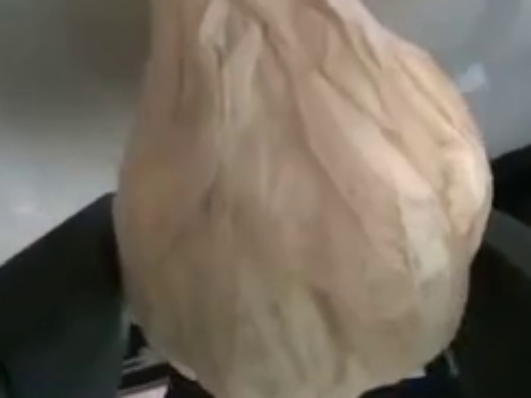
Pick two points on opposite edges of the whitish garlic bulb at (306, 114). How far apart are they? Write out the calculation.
Actual span ≈ 4.0 cm
Endpoints: (139, 102), (477, 127)
Span in pixels = √((477 - 139)² + (127 - 102)²) = 339 px
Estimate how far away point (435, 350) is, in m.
0.081
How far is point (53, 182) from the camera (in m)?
0.140
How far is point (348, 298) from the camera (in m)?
0.076
